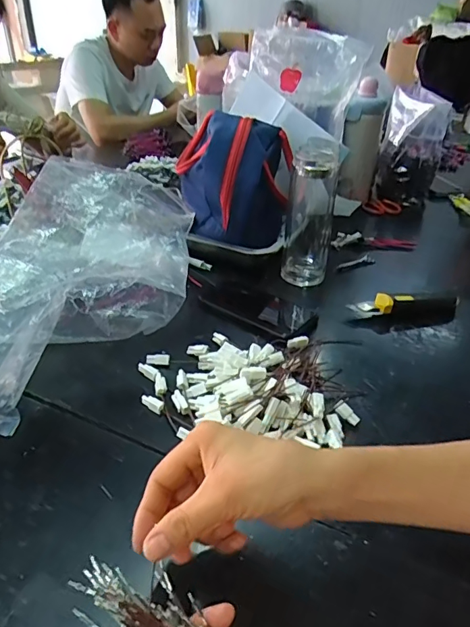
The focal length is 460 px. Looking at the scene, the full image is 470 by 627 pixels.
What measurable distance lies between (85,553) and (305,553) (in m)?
0.159

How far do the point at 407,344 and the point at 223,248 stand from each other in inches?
11.48

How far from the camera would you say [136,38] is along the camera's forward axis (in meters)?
1.528

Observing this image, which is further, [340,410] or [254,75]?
[254,75]

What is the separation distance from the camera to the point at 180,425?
43.1 centimetres

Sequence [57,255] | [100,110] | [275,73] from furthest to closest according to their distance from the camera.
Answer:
[100,110] → [275,73] → [57,255]

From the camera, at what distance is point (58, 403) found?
0.463m

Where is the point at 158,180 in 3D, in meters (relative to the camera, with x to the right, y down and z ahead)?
(-0.181, -0.315, 1.098)

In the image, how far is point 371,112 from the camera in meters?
0.902

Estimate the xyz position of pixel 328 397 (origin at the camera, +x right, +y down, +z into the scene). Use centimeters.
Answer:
(9.6, 8.6, 47.4)

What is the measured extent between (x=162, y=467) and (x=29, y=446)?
181 mm

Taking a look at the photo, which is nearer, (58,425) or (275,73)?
(58,425)

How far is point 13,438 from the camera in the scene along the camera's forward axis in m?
0.422

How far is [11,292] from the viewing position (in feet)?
1.681

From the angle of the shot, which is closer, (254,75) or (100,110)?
(254,75)

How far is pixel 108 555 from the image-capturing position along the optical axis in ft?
1.089

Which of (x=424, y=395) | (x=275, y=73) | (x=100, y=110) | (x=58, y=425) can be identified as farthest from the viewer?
(x=100, y=110)

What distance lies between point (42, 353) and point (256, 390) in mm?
241

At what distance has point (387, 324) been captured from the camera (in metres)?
0.600

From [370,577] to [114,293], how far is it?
1.189 feet

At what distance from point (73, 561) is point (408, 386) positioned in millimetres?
361

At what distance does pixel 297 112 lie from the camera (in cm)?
79.1

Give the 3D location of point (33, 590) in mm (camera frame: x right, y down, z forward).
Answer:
(-135, 185, 310)
